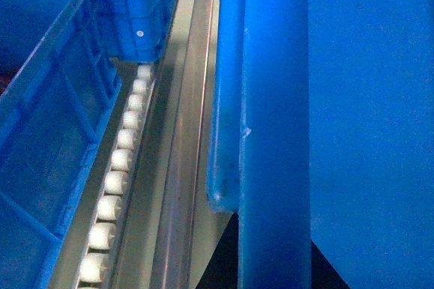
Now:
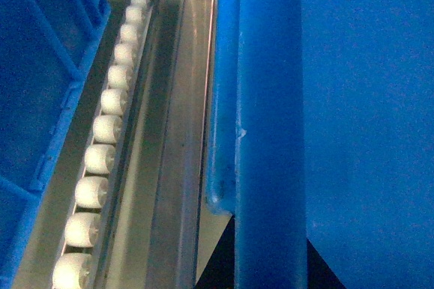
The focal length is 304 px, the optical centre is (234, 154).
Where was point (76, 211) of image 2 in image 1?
[89, 252]
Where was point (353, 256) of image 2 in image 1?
hidden
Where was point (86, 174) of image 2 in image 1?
[97, 221]
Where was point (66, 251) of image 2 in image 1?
[79, 286]
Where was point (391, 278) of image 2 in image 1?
out of view
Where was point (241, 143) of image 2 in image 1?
moved
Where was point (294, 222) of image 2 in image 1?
on the gripper
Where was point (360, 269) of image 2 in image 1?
out of view
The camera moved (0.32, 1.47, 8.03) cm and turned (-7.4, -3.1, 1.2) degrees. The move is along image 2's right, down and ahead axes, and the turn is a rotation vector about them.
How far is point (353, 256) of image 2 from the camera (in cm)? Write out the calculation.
In image 1: hidden, so can't triangulate
Depth by eye ≈ 21.6 cm
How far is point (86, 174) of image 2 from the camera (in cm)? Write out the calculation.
In image 1: (97, 221)
Lens distortion: small
Without the rotation = (97, 221) rotated by (7.4, 3.1, -1.2) degrees = (120, 182)
Shift in x = 120 - 86 = 34 px
Pixels from centre = 120 - 234 = -114 px
Depth = (focal length * move right - pixels from centre * move ahead) / shift = (304 * 0.32 - (-114) * 8.03) / 34 = (97.28 - (-915.42)) / 34 = 1012.7 / 34 = 29.8 cm
